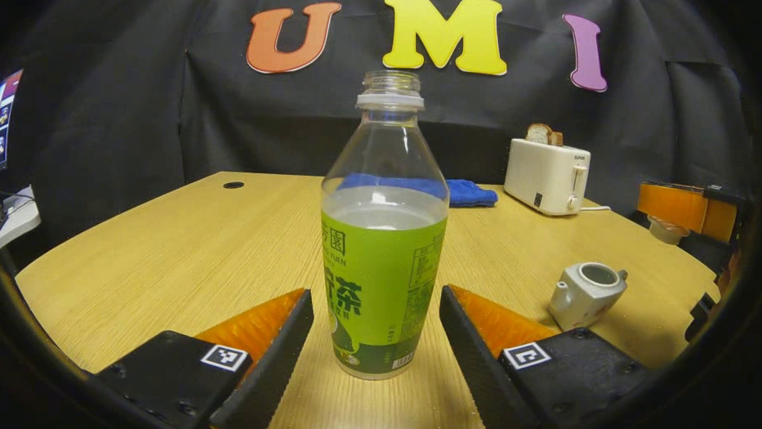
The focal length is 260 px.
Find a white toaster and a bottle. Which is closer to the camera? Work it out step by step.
White toaster: pixel (547, 171), depth ~ 42.6 cm
Bottle: pixel (384, 203), depth ~ 10.1 cm
Compare the depths: 10.1 < 42.6
Closer: bottle
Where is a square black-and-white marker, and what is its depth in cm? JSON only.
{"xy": [224, 356], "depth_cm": 6.2}
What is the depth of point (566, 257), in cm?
28.3
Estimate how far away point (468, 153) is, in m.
0.638
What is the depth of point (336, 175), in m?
0.110
